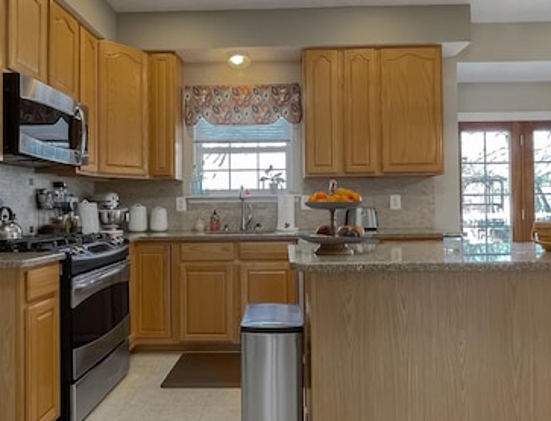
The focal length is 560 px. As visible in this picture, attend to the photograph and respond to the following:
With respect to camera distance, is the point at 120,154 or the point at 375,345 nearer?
the point at 375,345

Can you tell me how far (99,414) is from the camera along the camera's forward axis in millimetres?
2975

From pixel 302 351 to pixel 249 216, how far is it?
8.54 feet

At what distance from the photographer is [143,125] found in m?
4.24

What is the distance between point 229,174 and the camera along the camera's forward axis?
4.86m

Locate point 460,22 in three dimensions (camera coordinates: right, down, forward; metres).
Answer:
(1.39, -1.42, 4.13)

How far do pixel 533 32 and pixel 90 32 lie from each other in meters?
3.55

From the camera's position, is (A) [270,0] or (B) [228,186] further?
(B) [228,186]

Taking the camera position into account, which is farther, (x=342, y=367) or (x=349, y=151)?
(x=349, y=151)

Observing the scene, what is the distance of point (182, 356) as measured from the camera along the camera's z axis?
4114 millimetres

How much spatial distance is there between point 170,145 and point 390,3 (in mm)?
2005

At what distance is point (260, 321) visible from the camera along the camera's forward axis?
2218 millimetres

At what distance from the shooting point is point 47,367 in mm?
2554

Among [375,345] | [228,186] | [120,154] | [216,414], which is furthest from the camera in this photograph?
[228,186]

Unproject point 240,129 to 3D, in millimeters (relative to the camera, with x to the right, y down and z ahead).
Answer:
(-308, -707, 4820)

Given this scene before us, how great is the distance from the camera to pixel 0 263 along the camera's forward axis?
227 centimetres

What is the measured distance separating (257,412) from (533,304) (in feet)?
3.52

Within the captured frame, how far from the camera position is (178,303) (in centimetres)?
416

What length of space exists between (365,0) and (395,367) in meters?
2.95

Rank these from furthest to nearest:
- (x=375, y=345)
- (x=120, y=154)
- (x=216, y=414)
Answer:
(x=120, y=154), (x=216, y=414), (x=375, y=345)

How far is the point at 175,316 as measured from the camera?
13.7 feet

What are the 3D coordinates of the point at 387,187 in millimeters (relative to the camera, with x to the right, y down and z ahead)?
(938, -197, 4684)

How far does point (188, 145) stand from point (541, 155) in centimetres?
356
